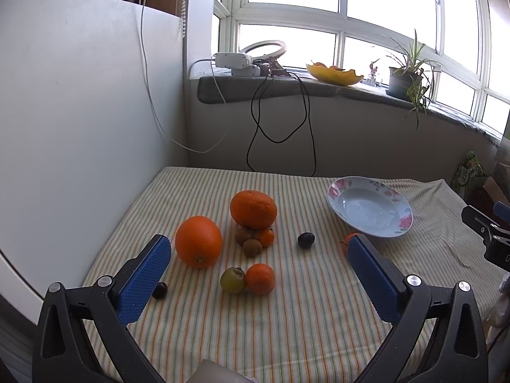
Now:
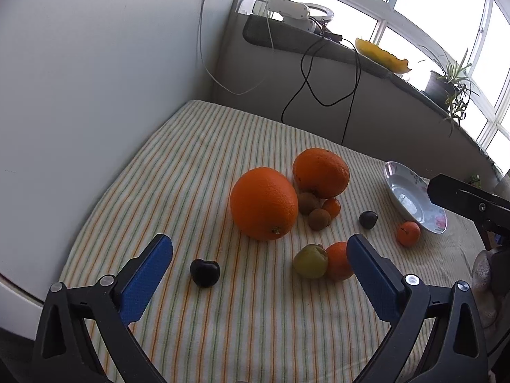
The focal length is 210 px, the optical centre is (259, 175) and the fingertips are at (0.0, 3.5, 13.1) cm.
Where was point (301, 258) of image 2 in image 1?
[222, 278]
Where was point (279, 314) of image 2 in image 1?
[209, 319]
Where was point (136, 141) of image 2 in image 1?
[120, 210]
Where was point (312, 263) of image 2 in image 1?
[229, 281]
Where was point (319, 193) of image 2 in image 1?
[251, 227]
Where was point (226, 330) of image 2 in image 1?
[170, 327]
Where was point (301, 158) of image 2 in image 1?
[231, 202]
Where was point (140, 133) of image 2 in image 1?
[122, 204]
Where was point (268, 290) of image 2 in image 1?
[202, 302]
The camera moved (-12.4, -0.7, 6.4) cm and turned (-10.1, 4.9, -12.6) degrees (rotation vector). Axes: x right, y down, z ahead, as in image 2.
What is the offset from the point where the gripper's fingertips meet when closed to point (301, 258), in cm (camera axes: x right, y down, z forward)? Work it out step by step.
Same point in image 1: (222, 278)
Lens distortion: too large to triangulate
Estimated depth ~ 17.7 cm
Right of the camera ~ 3.8 cm
Down from the camera ~ 7.5 cm
From the fingertips = (right, down, depth) - fingertips = (3.8, 7.5, 17.7) - (0.0, 3.5, 13.1) = (3.8, 4.0, 4.6) cm
Is that point where the fingertips would close? no
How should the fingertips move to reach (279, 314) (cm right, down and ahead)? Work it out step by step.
Same point in image 1: (209, 319)
Lens distortion: too large to triangulate
Estimated depth ~ 15.0 cm
Right of the camera ~ 1.7 cm
Down from the camera ~ 11.9 cm
From the fingertips = (right, down, depth) - fingertips = (1.7, 11.9, 15.0) - (0.0, 3.5, 13.1) = (1.7, 8.4, 1.9) cm
Is that point where the fingertips would close? no
